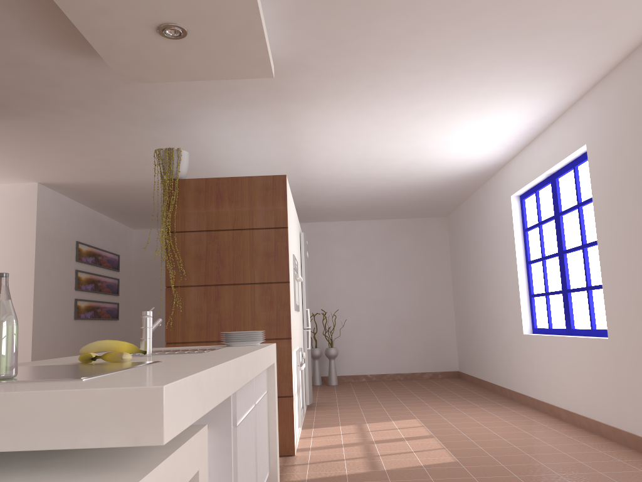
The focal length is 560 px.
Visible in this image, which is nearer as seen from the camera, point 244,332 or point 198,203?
point 244,332

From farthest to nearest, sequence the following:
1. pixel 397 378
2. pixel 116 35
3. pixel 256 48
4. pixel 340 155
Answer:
pixel 397 378
pixel 340 155
pixel 256 48
pixel 116 35

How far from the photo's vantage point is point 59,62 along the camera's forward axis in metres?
3.32

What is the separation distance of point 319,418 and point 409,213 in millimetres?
4010

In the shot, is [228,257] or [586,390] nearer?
[228,257]

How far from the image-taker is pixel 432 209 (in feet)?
27.0

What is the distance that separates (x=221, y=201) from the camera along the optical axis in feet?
13.5

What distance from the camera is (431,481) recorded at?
10.2 ft

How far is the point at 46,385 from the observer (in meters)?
1.06

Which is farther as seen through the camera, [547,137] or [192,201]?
[547,137]

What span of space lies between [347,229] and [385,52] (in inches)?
219

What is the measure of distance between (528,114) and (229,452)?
3.69 m

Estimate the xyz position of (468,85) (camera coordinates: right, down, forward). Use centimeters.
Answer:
(103, -108, 389)

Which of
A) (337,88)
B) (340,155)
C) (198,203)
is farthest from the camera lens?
(340,155)

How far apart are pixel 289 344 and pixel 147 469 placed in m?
2.96

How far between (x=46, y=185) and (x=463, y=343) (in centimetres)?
587

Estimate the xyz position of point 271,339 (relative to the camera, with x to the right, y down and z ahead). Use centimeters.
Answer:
(-36, 70, 397)

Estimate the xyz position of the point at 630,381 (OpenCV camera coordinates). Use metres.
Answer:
(2.04, 0.93, 3.67)

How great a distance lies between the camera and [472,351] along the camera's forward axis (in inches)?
301

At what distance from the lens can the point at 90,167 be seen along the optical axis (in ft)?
17.9

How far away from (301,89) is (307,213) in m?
4.36

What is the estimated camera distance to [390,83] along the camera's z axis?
3.80 m

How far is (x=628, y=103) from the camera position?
356 cm
